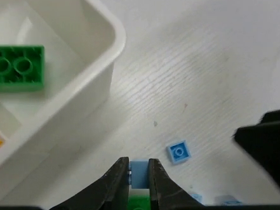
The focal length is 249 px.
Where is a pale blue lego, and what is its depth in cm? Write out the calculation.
Location: (139, 173)
Opposite edges: (139, 160), (139, 188)
Apparent size = 188 - 160 = 28 px
True size ≈ 1.6 cm
Depth = focal length × true size / apparent size = 249 × 1.6 / 28 = 14.2 cm
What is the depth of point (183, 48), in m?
0.233
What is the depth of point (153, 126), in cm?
22.3
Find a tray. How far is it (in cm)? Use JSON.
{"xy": [115, 57], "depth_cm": 13.0}
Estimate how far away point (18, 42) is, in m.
0.216
